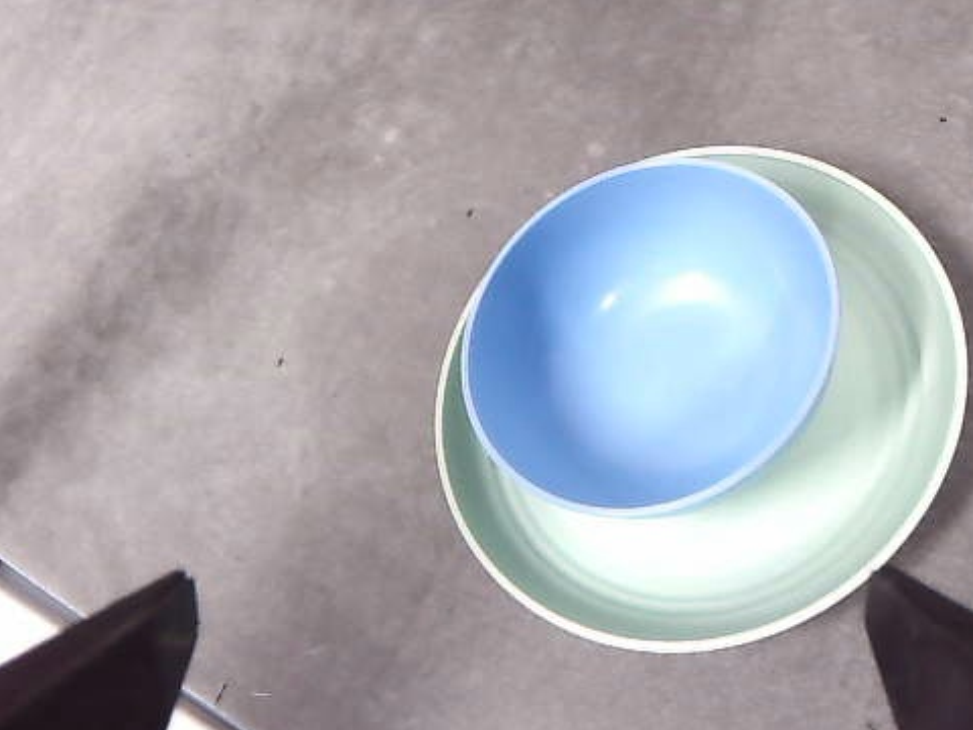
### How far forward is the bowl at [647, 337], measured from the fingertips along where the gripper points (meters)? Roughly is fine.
roughly 0.25 metres

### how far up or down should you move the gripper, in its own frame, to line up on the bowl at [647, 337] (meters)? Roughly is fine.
down: 0.05 metres

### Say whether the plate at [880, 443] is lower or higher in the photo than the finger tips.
higher

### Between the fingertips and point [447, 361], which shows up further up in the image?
point [447, 361]

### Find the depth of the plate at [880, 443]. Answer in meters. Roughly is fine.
roughly 0.32 metres

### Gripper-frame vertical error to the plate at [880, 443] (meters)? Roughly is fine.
down: 0.06 metres

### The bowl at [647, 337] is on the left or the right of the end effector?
right

